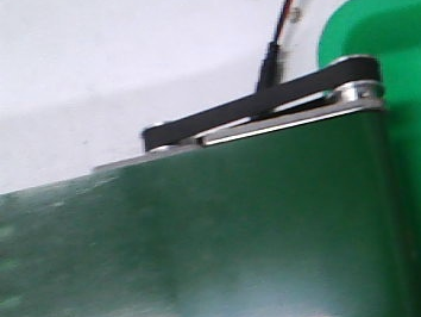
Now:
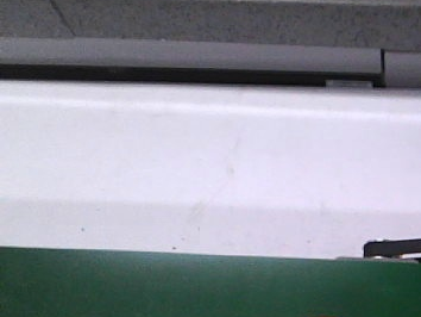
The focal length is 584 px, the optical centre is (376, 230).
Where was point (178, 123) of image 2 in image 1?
out of view
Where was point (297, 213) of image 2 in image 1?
[64, 109]
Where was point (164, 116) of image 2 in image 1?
out of view
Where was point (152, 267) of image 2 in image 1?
out of view
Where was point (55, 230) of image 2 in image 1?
out of view
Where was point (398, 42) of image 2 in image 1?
out of view
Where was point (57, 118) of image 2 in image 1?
out of view
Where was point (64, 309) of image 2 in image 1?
out of view
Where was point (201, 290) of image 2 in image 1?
out of view
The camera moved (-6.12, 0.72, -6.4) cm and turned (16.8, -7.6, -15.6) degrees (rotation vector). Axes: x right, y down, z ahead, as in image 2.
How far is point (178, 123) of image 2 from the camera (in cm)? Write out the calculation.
Same point in image 1: out of view, so can't triangulate
Estimated depth ≈ 47.0 cm
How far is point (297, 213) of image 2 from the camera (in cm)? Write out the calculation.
Same point in image 1: (64, 109)
Lens distortion: small
With the camera's turn undone = (64, 109) rotated by (-16.8, 7.6, 15.6) degrees = (183, 220)
Shift in x = 183 − 297 = -114 px
Pixels from centre = 183 − 376 = -193 px
Depth = (focal length × move right − pixels from centre × move ahead) / shift = (584 × (-6.12) − (-193) × (-6.4)) / (-114) = (-3574.08 − 1235.2) / (-114) = -4809.28 / (-114) = 42.2 cm
